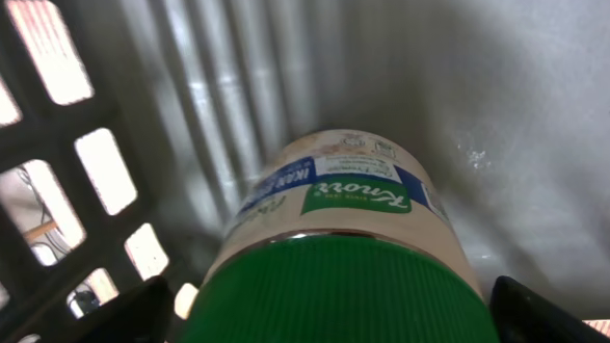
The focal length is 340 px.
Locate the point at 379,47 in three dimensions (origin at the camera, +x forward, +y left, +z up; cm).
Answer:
(10.6, -2.4, 3.9)

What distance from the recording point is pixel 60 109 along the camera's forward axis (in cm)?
9.4

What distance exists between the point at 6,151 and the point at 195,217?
0.067 m

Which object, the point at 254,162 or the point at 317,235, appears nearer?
the point at 317,235

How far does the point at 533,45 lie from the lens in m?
0.099

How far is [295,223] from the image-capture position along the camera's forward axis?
0.225 feet

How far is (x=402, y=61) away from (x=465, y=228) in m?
0.068

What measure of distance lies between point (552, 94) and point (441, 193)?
0.047 meters

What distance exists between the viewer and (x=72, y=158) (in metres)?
0.096

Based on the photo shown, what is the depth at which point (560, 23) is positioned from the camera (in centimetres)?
9.6

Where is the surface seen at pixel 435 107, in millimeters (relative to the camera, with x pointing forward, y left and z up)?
(111, -43, 21)

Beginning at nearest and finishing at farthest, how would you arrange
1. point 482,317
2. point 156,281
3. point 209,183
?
point 482,317, point 156,281, point 209,183

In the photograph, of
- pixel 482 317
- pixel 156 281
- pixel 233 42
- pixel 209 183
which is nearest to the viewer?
pixel 482 317

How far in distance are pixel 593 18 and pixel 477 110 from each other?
1.54 inches

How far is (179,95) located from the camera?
0.120 meters

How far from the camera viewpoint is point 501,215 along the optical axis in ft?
0.403

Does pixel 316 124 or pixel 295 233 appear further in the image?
pixel 316 124

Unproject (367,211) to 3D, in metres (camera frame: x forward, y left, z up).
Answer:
(0.069, -0.013, -0.008)

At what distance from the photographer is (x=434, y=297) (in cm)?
5.5

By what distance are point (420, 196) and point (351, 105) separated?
0.044 m

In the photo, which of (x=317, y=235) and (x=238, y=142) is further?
(x=238, y=142)

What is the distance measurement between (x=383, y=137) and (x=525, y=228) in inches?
2.57

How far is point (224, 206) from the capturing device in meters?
0.137
